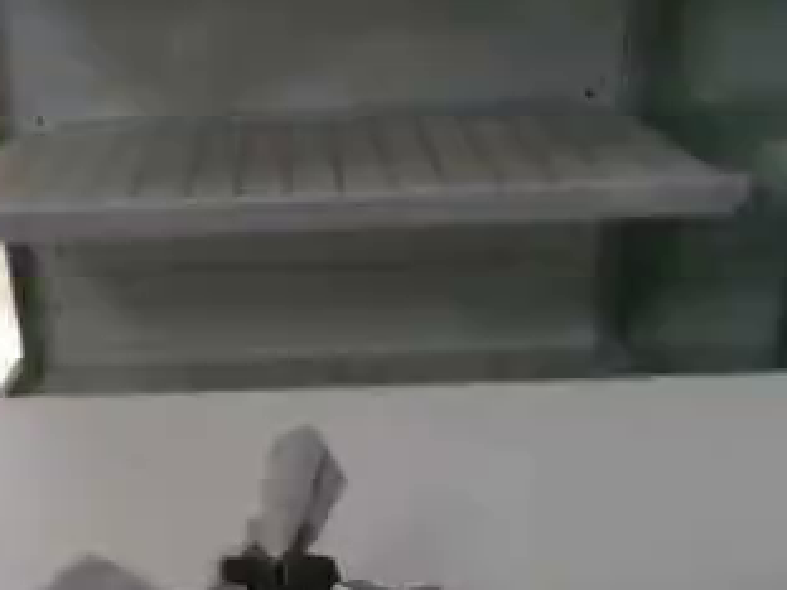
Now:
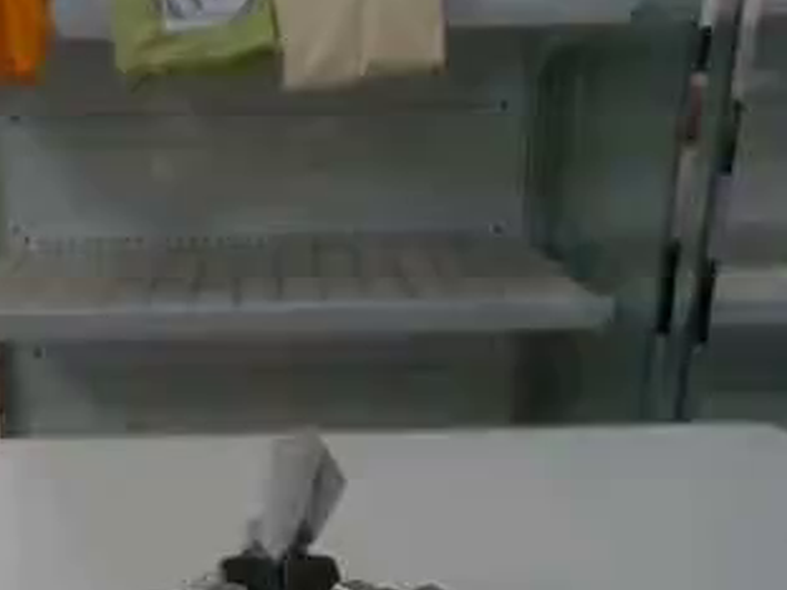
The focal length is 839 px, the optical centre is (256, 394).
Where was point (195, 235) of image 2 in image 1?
[232, 110]
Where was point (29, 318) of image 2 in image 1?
[44, 218]
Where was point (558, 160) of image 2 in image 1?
[668, 6]
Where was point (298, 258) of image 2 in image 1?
[356, 135]
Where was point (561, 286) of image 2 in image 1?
[678, 163]
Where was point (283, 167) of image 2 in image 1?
[335, 24]
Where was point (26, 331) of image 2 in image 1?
[41, 234]
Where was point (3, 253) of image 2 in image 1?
[14, 134]
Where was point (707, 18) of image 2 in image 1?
out of view
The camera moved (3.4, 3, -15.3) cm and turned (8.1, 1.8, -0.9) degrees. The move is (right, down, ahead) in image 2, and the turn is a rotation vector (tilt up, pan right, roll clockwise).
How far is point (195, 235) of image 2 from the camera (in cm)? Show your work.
Match in image 1: (232, 110)
Lens distortion: small
With the camera's turn undone = (232, 110) rotated by (-8.1, -1.8, 0.9) degrees = (210, 236)
Parallax in x = 210 - 195 = 15 px
Pixels from centre = 210 - 256 = -46 px
Depth = (focal length * move right - pixels from centre * move ahead) / parallax = (839 * 3.4 - (-46) * (-15.3)) / 15 = (2852.6 - 703.8) / 15 = 2148.8 / 15 = 143.3 cm
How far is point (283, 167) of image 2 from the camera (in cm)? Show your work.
Match in image 1: (335, 24)
Lens distortion: small
With the camera's turn undone = (335, 24) rotated by (-8.1, -1.8, 0.9) degrees = (310, 160)
Parallax in x = 310 - 283 = 27 px
Pixels from centre = 310 - 256 = 54 px
Depth = (focal length * move right - pixels from centre * move ahead) / parallax = (839 * 3.4 - 54 * (-15.3)) / 27 = (2852.6 - (-826.2)) / 27 = 3678.8 / 27 = 136.3 cm
